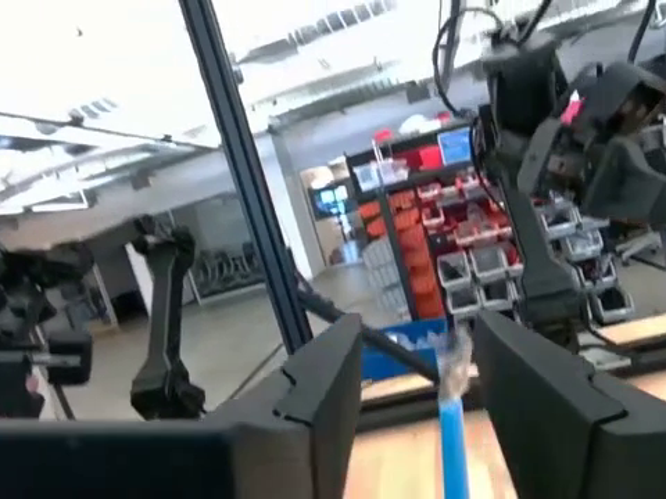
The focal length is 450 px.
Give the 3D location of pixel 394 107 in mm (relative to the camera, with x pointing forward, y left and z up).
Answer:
(4840, -675, 1537)

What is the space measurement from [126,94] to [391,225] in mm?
2688

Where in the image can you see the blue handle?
[453,415]

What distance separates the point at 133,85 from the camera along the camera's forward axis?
3.813 metres

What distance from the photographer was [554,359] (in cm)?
7.4

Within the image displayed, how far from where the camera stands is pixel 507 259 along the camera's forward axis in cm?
212.4

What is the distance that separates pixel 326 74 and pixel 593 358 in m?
4.415

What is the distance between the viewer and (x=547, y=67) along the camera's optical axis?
36.2cm

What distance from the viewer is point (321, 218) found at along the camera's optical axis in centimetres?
499.3

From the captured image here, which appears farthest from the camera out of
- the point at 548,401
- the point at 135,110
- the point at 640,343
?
the point at 135,110

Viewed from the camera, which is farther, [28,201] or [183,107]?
[28,201]

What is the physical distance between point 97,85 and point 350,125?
238.2cm

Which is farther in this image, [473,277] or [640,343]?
[473,277]

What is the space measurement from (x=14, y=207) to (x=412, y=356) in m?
5.426

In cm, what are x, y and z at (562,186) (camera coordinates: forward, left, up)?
(33.4, -17.8, 4.9)

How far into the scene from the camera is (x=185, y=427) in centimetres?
3.6

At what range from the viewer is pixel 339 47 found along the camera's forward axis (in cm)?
398.5

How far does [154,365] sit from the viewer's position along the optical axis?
2.352 feet
